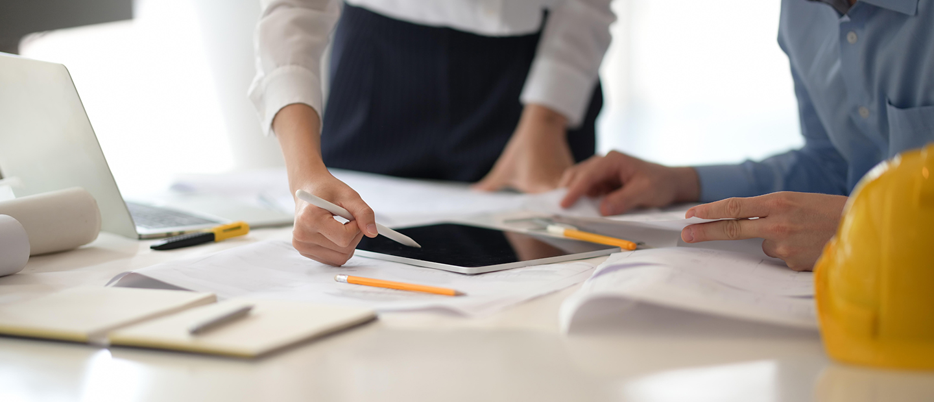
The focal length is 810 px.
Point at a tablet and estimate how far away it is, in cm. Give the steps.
Pixel: (477, 249)
Endpoints: (358, 247), (617, 251)
Size in pixels = √((617 − 358)² + (251 − 247)²) = 259 px
Physical size ≈ 26.3 cm
Depth = focal length × physical size ÷ size in pixels = 810 × 26.3 ÷ 259 = 82.3 cm
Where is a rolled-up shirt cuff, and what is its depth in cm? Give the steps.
Pixel: (284, 93)
Endpoints: (253, 104), (318, 79)
Size in pixels = √((318 − 253)² + (104 − 79)²) = 70 px
Physical size ≈ 8.6 cm
Depth = focal length × physical size ÷ size in pixels = 810 × 8.6 ÷ 70 = 99.5 cm
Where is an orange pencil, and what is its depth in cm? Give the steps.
Pixel: (396, 285)
Endpoints: (335, 277), (463, 294)
Size in pixels = √((463 − 335)² + (294 − 277)²) = 129 px
Physical size ≈ 11.1 cm
Depth = focal length × physical size ÷ size in pixels = 810 × 11.1 ÷ 129 = 69.7 cm
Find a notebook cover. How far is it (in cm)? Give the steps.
Pixel: (243, 330)
Endpoints: (108, 340), (375, 315)
Size in pixels = √((375 − 108)² + (340 − 315)²) = 268 px
Physical size ≈ 18.7 cm
Depth = focal length × physical size ÷ size in pixels = 810 × 18.7 ÷ 268 = 56.5 cm
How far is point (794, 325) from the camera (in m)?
0.553
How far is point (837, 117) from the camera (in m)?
1.032
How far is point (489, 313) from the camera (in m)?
0.614
